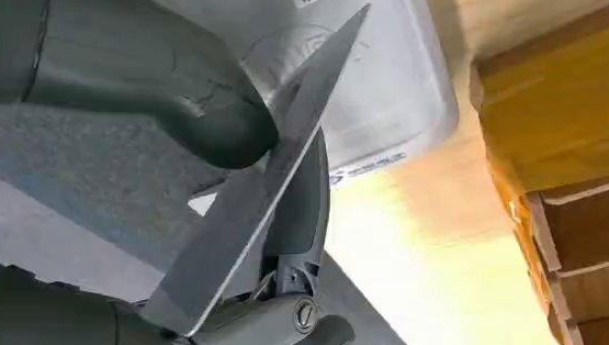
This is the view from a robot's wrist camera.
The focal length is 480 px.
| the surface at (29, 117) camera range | 119 cm. |
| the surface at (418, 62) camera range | 17 cm. |
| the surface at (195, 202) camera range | 151 cm. |
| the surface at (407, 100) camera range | 18 cm. |
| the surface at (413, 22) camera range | 16 cm. |
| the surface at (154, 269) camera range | 190 cm. |
